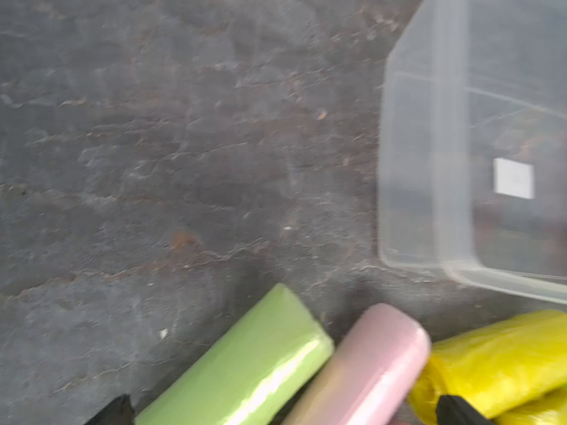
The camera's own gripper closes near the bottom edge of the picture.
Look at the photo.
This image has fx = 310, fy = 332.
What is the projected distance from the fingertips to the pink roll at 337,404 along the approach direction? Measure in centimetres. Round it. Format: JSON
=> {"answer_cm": 6}
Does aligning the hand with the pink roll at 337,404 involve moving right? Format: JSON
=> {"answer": true}
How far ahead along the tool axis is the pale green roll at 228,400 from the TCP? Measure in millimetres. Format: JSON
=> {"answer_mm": 55}
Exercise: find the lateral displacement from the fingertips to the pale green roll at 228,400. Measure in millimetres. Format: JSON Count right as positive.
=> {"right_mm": -30}
